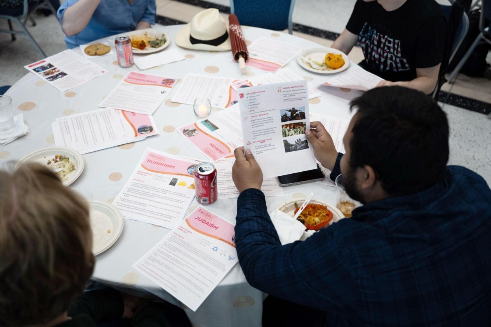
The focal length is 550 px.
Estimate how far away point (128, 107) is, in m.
1.831
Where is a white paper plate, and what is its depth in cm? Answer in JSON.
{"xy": [51, 155], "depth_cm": 163.8}
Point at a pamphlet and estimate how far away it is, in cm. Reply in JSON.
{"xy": [101, 129], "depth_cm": 173.8}
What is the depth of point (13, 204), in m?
1.050
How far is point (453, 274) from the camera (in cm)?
120.4
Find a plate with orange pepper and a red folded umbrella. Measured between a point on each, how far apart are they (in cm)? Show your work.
Plate with orange pepper: at (312, 213), depth ≈ 148.7 cm
Red folded umbrella: at (238, 42), depth ≈ 210.1 cm
Gap in the image plane ≈ 63.0 cm
Depth gap = 210.1 − 148.7 = 61.4 cm
Distance = √(gap in the image plane² + depth gap²) = √(63.0² + 61.4²) = 88.0 cm
